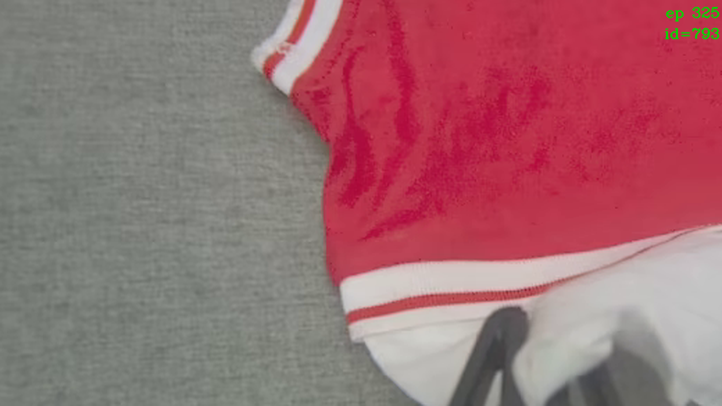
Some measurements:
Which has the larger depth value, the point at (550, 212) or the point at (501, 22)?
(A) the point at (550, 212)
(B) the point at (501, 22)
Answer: B
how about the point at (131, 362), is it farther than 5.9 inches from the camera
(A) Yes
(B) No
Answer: A
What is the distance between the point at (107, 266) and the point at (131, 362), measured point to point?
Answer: 1.1 inches.
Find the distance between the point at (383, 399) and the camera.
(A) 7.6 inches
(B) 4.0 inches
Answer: A
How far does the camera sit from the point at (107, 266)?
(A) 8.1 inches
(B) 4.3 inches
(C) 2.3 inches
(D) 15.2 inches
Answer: A
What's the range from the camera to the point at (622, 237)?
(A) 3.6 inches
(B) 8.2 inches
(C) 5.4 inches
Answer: B
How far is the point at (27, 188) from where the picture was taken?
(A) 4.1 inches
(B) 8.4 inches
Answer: B
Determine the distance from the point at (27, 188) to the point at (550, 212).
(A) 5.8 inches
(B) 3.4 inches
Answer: A
